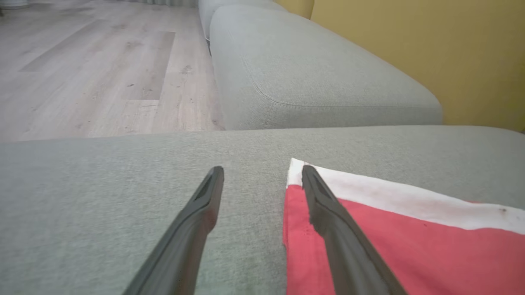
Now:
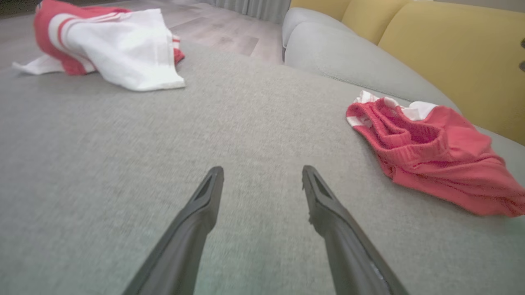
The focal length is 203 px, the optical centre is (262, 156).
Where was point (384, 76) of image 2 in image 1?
[346, 78]
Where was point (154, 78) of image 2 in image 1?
out of view
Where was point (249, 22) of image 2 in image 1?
[159, 12]
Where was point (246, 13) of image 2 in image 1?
[153, 2]
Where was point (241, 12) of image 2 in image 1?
[146, 1]
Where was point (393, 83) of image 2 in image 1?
[360, 86]
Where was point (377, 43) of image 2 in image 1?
[310, 15]
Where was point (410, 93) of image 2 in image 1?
[383, 95]
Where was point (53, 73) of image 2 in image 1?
out of view
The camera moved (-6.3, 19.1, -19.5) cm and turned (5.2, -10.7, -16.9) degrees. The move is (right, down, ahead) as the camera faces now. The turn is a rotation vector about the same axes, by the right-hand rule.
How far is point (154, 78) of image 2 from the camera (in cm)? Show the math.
Match in image 1: out of view, so can't triangulate
Depth ≈ 21.7 cm
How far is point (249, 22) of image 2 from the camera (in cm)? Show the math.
Match in image 1: (159, 12)
Lens distortion: small
Without the rotation = (159, 12) rotated by (-5.2, 10.7, 16.9) degrees = (245, 29)
Shift in y = 29 − 22 = 7 px, too small to triangulate
Depth ≈ 272.7 cm
